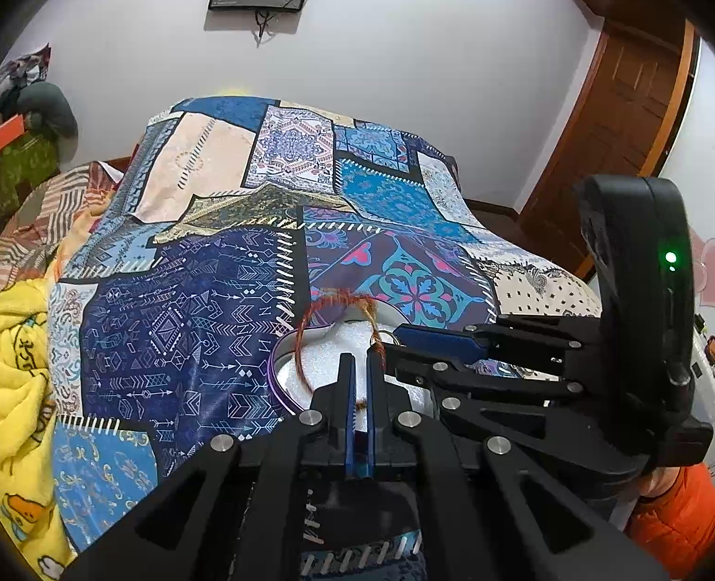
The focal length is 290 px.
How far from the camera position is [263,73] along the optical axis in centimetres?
95.0

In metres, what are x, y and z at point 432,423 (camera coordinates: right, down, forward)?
(0.021, 0.038, 0.074)

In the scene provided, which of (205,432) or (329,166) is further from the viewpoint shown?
(329,166)

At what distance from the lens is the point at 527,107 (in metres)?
1.35

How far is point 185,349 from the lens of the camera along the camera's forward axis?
0.16m

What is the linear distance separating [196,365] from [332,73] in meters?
1.37

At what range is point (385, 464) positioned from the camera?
6.2cm

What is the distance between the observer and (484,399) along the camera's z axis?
9.8 cm

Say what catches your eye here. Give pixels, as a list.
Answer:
- red-orange braided bracelet (300, 349)
- wooden door (611, 143)

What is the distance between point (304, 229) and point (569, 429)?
0.862 feet

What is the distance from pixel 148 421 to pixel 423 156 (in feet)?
2.55

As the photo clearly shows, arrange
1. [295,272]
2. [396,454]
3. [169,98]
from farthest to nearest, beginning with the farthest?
[169,98]
[295,272]
[396,454]

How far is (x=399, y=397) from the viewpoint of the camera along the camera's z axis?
0.09 m

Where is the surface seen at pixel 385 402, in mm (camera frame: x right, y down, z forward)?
(9, 36, 88)

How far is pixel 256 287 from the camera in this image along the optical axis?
0.680 feet

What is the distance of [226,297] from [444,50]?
61.95 inches

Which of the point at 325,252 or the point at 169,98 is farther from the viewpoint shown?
the point at 169,98

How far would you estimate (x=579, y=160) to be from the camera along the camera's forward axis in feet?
4.54
